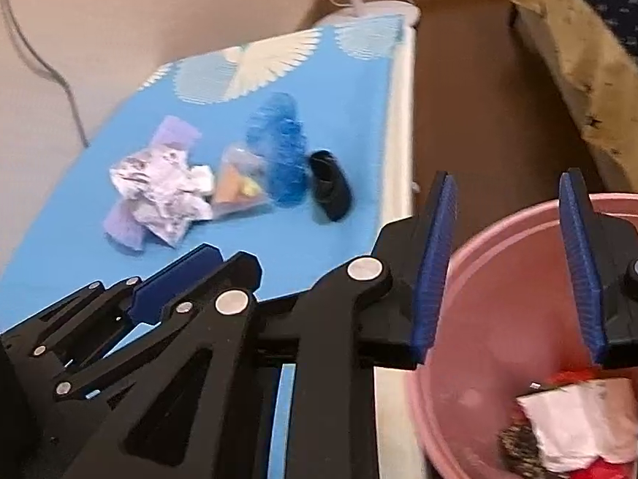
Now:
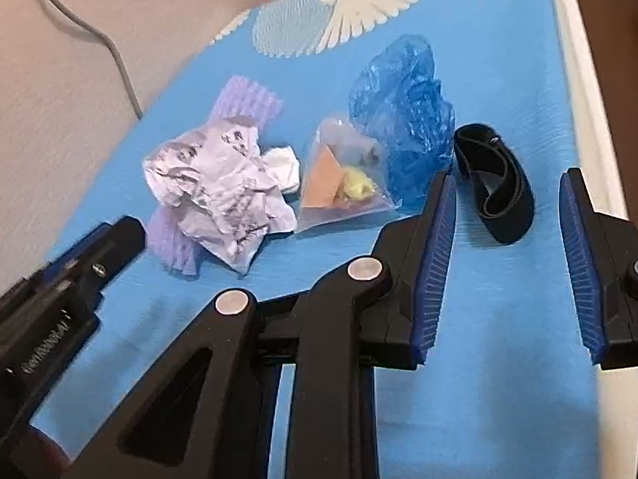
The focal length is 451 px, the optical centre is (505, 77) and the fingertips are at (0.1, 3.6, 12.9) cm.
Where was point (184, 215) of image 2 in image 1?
[138, 206]
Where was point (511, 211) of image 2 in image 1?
[332, 201]
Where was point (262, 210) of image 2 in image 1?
[190, 204]
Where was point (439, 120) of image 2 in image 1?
[297, 146]
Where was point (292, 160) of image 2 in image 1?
[208, 174]
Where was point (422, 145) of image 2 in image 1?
[286, 161]
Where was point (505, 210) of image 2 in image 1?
[329, 200]
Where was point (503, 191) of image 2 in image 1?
[329, 189]
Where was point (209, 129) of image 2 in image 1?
[153, 150]
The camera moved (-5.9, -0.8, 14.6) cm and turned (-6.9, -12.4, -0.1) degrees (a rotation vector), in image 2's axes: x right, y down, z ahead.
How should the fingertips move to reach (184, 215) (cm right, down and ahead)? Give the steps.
Match in image 1: (138, 206)
Lens distortion: too large to triangulate
Estimated depth: about 20.9 cm
Right of the camera: about -19.1 cm
Down from the camera: about 8.2 cm
Offset = (right, down, depth) - fingertips = (-19.1, 8.2, 20.9) - (0.1, 3.6, 12.9) = (-19.2, 4.6, 8.0) cm
Would closing now pinch that exact spot? no
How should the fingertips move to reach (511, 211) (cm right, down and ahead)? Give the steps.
Match in image 1: (332, 201)
Lens distortion: too large to triangulate
Estimated depth: about 19.4 cm
Right of the camera: about 0.3 cm
Down from the camera: about 6.0 cm
Offset = (right, down, depth) - fingertips = (0.3, 6.0, 19.4) - (0.1, 3.6, 12.9) = (0.2, 2.4, 6.5) cm
Would closing now pinch that exact spot? no
